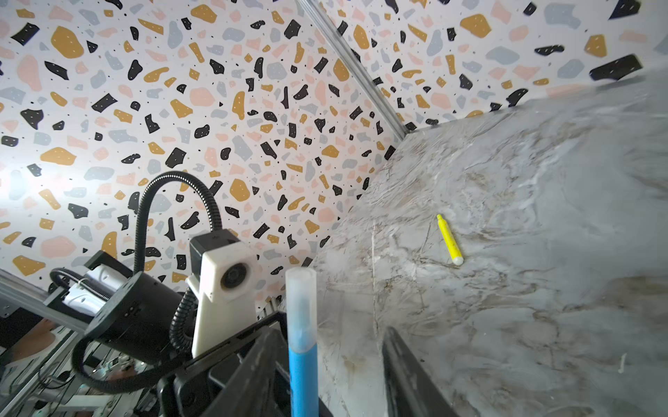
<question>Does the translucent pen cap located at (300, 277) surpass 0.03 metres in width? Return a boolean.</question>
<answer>false</answer>
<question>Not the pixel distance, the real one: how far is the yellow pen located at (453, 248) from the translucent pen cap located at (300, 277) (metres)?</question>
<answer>0.357</answer>
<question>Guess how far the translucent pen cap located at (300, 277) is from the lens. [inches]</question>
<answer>4.5</answer>
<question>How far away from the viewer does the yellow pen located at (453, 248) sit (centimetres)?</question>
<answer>39.2</answer>
